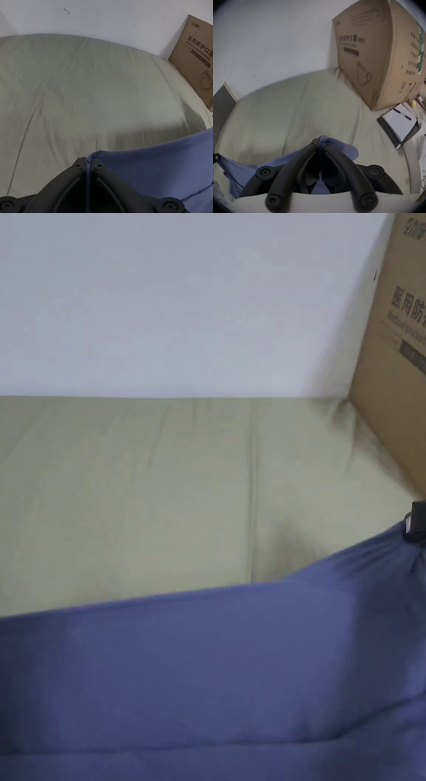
So how far away from us is point column 49, row 70 in this picture? Reply in plain English.
=> Its depth is about 36 centimeters.
So how far away from us is point column 87, row 140 in this picture? Reply in plain English.
=> Its depth is about 24 centimeters.
So how far away from us is point column 167, row 135 in this picture? Reply in plain English.
=> Its depth is about 32 centimeters.
So how far away from us is point column 93, row 54 in this picture? Reply in plain English.
=> Its depth is about 52 centimeters.
So how far away from us is point column 54, row 36 in this picture? Reply in plain English.
=> Its depth is about 60 centimeters.
So how far away from us is point column 26, row 95 in this picture? Reply in plain English.
=> Its depth is about 26 centimeters.
What distance separates point column 49, row 70 from point column 26, row 95? Reply in plain English.
=> They're about 14 centimeters apart.
